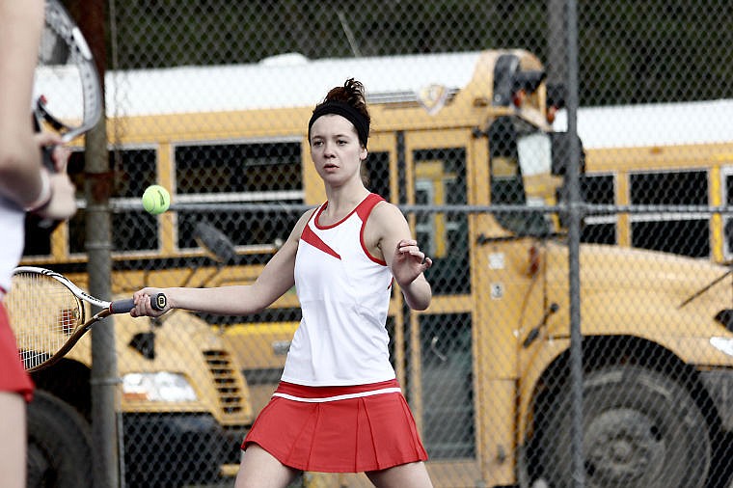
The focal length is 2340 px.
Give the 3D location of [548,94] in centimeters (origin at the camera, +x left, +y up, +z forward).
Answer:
(-119, 98, 1533)

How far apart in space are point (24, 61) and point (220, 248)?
10.1 m

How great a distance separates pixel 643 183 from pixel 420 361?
29.0 ft

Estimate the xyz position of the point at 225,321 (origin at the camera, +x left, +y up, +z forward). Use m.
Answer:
(0.88, -0.48, 14.55)

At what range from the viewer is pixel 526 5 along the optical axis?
38.7m

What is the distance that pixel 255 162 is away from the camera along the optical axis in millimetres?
15148

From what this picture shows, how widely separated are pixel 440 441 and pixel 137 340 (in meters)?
2.29

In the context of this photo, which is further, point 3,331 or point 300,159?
point 300,159

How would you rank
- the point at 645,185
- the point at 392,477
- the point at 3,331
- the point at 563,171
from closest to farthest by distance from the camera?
the point at 3,331 < the point at 392,477 < the point at 563,171 < the point at 645,185

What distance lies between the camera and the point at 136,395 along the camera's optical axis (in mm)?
13336

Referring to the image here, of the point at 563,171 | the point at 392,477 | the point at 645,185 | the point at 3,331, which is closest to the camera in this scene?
the point at 3,331

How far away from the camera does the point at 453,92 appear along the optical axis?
14.9m

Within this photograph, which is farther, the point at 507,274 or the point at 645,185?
the point at 645,185

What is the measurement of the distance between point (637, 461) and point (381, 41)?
71.5 feet

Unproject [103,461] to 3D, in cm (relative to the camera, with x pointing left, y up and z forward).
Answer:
(137, -114, 1223)

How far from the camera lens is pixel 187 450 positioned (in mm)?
13297

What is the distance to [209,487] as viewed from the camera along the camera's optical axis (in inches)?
551

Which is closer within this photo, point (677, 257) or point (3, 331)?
point (3, 331)

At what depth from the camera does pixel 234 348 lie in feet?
47.8

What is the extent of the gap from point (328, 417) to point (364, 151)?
0.95m

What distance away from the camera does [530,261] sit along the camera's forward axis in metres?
14.7

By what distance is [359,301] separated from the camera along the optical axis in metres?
7.09

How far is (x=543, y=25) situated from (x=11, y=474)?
36315 mm
